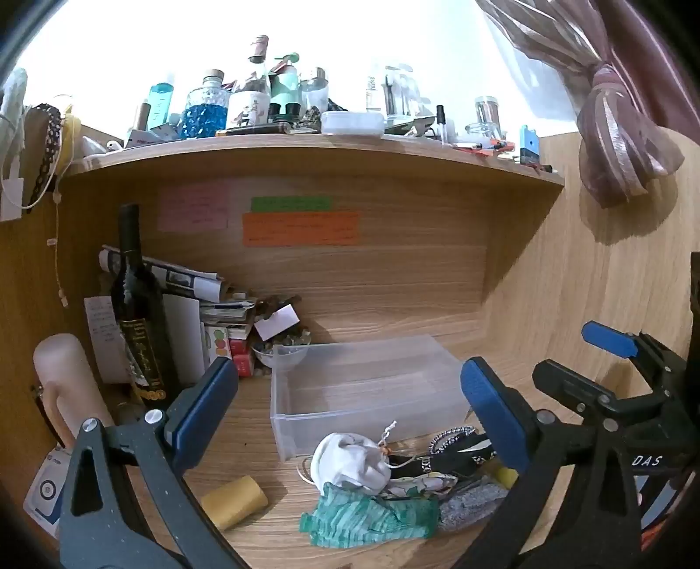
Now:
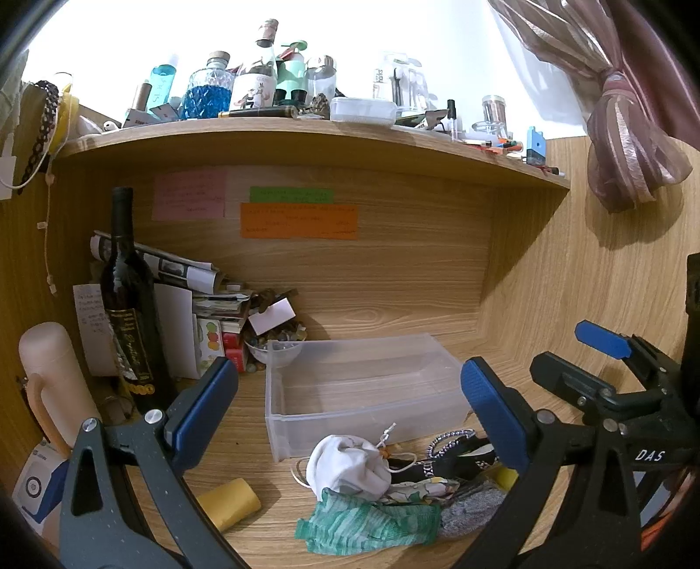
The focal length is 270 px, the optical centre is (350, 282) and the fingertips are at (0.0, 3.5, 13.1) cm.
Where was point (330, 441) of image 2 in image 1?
[332, 438]
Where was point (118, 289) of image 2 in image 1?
[128, 301]
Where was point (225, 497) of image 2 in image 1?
[233, 493]
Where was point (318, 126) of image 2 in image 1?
[311, 140]
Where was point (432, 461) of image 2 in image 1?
[430, 457]
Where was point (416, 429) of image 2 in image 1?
[417, 427]
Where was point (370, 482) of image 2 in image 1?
[370, 477]
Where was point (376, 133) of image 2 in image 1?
[367, 144]
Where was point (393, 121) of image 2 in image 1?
[382, 131]
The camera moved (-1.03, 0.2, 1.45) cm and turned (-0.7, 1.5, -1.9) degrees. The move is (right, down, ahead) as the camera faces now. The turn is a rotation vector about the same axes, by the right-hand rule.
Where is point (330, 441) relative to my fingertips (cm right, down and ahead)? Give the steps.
Same point in image 1: (332, 438)
Lens distortion: too large to triangulate
Depth by eye ≈ 21.2 cm
Right of the camera ≈ -1.8 cm
Down from the camera ≈ 14.3 cm
Offset = (right, down, depth) - fingertips = (-1.8, 14.3, 21.2) - (0.0, 3.5, 13.1) = (-1.8, 10.8, 8.1) cm
Between the fingers? no
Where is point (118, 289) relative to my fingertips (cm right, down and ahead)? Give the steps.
Same point in image 1: (128, 301)
Lens distortion: too large to triangulate
Depth by eye ≈ 21.0 cm
Right of the camera ≈ -25.0 cm
Down from the camera ≈ 0.7 cm
Offset = (right, down, depth) - fingertips = (-25.0, 0.7, 21.0) - (0.0, 3.5, 13.1) = (-25.0, -2.8, 7.9) cm
Between the fingers? no
